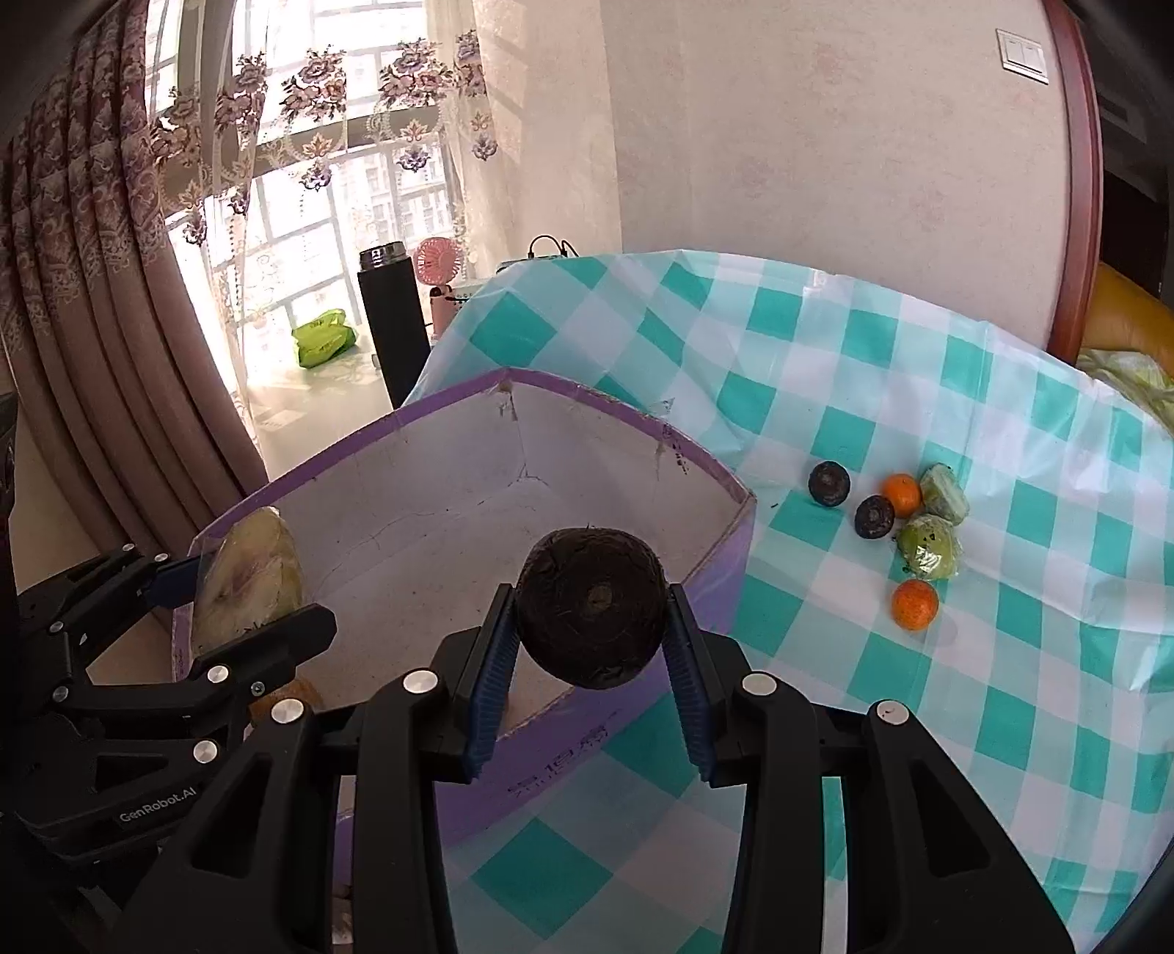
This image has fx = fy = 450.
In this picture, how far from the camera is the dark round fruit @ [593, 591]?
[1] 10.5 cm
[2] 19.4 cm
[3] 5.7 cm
[1]
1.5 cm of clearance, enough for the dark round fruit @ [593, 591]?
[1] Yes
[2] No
[2]
